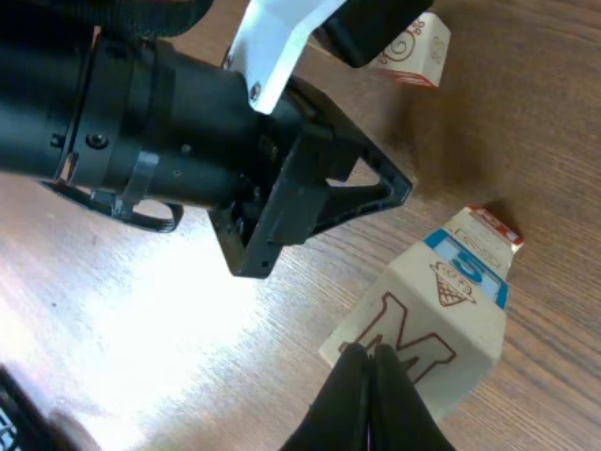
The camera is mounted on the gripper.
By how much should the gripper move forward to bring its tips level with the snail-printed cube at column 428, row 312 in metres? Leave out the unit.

0.009

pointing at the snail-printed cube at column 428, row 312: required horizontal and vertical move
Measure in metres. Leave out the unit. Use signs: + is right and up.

+0.014, +0.007

